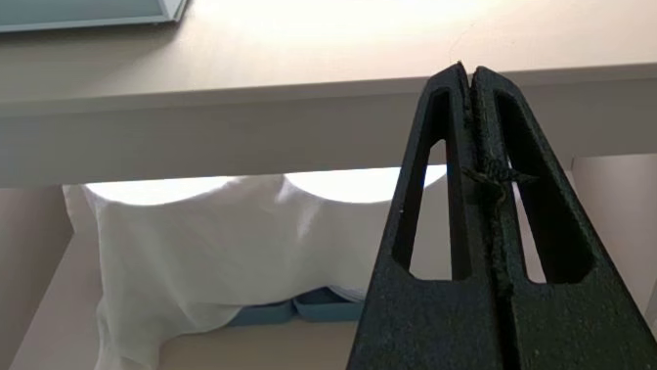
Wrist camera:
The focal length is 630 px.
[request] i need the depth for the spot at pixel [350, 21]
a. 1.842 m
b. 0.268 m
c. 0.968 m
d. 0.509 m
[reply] d. 0.509 m
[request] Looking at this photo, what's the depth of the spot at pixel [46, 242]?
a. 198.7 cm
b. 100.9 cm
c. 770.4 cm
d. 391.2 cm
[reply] b. 100.9 cm
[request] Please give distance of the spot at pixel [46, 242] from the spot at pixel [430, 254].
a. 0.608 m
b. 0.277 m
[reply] a. 0.608 m
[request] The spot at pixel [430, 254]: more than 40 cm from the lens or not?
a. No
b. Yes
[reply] b. Yes
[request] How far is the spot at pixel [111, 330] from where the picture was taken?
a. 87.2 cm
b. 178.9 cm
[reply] a. 87.2 cm
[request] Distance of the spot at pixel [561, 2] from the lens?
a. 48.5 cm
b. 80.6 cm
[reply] a. 48.5 cm
